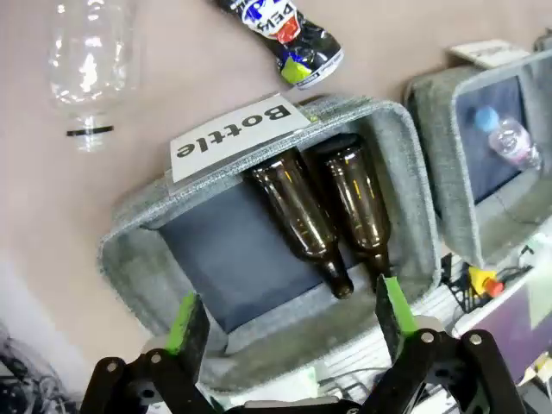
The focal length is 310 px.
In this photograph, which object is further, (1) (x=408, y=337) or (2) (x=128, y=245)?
(2) (x=128, y=245)

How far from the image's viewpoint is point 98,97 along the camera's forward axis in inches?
9.27

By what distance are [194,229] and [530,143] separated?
0.468 meters

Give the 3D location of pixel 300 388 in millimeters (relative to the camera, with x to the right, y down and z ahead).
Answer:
(48, 345, 542)

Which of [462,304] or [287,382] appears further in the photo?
[462,304]

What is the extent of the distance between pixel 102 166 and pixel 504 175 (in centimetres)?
54.4

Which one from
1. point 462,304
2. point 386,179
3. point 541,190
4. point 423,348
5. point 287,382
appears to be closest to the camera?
point 423,348

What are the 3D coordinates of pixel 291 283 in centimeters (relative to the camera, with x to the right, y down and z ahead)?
(1.9, 8.2, 35.4)

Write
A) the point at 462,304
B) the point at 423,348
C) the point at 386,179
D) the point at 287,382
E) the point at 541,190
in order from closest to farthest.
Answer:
the point at 423,348 → the point at 386,179 → the point at 541,190 → the point at 287,382 → the point at 462,304

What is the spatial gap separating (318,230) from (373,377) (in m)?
0.588

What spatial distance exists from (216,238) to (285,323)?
0.465 feet

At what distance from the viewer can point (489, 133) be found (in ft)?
1.200

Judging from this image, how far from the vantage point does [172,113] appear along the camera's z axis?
0.261 m

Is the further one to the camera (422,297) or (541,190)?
(541,190)

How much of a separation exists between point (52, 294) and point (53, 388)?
0.193 metres

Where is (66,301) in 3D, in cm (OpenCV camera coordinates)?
(-23.8, 10.2, 28.9)

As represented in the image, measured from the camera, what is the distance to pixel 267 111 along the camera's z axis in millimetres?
252

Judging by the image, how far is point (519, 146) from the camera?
1.083 ft

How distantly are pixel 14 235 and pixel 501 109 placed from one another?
0.651 metres

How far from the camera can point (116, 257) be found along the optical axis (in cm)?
23.5

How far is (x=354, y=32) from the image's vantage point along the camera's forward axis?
0.915 ft

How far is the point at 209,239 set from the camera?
307 millimetres

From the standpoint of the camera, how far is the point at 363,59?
0.291m
